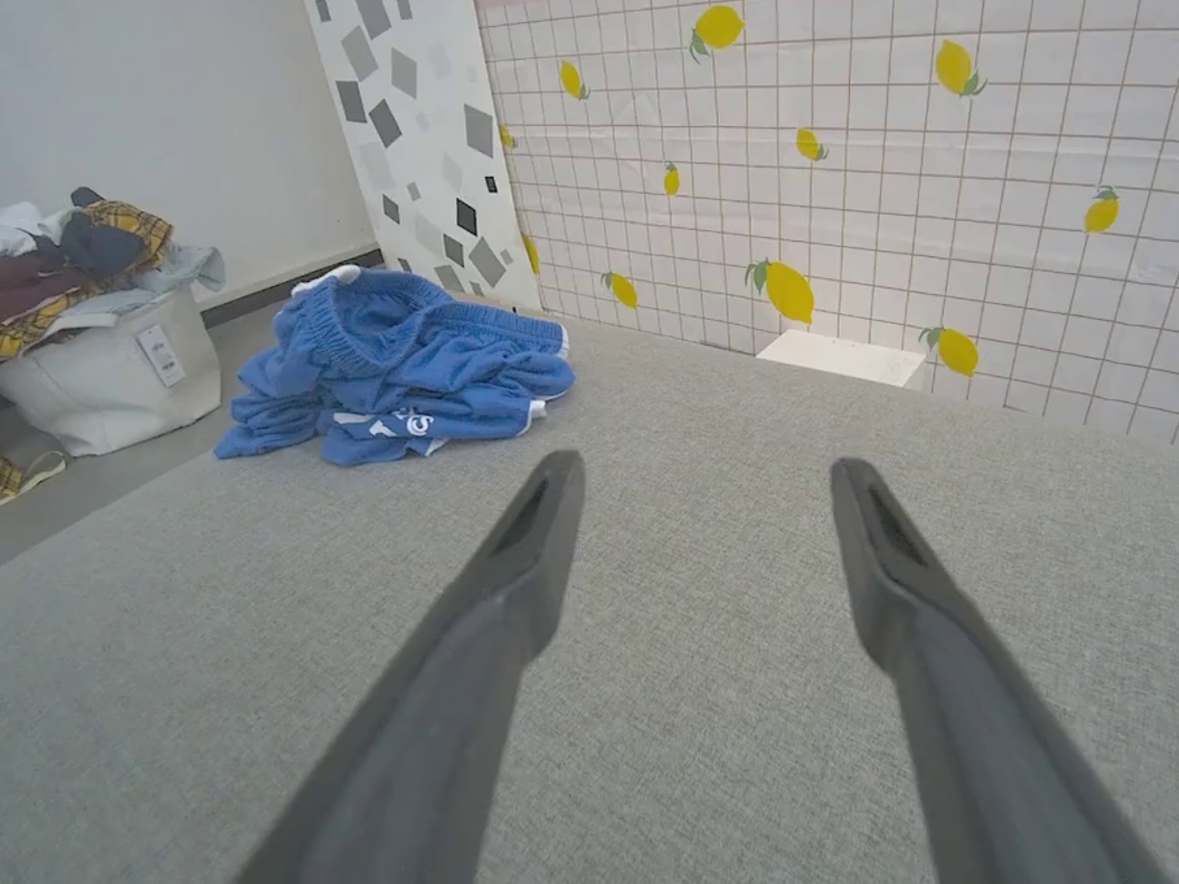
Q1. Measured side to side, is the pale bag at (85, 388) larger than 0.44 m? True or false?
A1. False.

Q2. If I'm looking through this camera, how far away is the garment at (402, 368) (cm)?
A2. 35.9 cm.

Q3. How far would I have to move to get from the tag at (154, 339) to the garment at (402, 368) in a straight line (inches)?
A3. 46.8 in.

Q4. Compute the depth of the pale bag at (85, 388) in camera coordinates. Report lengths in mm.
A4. 1152 mm.

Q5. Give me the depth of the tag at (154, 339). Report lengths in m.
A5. 1.192 m.

